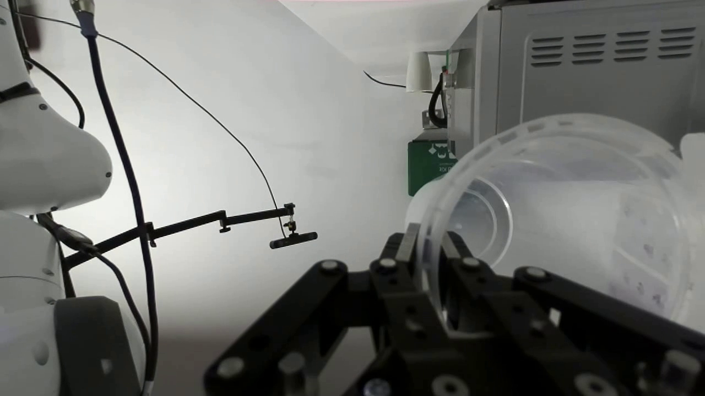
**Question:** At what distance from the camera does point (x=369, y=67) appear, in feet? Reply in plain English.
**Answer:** Point (x=369, y=67) sits about 4.4 feet away.

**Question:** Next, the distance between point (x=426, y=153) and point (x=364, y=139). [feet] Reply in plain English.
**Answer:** My estimate is 1.0 feet.

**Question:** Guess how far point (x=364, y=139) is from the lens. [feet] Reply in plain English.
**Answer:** About 6.2 feet from the camera.

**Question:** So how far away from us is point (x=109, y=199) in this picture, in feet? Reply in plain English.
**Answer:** About 6.6 feet from the camera.

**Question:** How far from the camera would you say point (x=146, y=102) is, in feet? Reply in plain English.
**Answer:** It's roughly 6.2 feet from the lens.

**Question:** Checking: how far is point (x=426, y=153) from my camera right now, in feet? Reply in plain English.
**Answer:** Roughly 6.0 feet from the viewpoint.

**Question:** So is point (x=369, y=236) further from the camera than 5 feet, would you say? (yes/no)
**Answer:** yes

